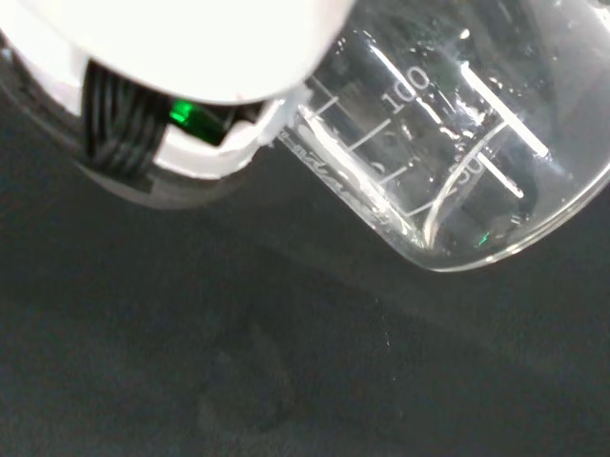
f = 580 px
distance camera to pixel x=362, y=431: 0.257 metres
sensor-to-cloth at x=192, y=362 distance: 0.241 metres
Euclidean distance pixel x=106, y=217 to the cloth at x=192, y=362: 0.070 metres
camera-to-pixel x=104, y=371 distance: 0.231 metres
